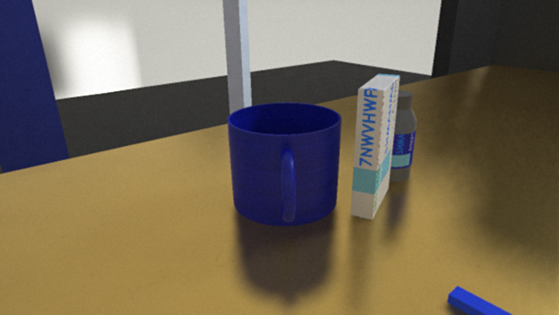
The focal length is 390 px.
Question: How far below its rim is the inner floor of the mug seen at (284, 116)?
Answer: 76 mm

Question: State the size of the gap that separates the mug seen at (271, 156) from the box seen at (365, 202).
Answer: 16 mm

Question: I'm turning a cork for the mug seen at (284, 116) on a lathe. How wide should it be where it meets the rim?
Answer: 96 mm

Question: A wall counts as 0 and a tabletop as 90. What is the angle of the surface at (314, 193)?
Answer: 1°

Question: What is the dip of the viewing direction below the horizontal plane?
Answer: 22°

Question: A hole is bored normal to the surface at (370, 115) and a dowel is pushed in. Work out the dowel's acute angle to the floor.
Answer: 0°

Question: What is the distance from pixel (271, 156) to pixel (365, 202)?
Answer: 93 mm

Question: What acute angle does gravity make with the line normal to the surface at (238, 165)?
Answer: 89°

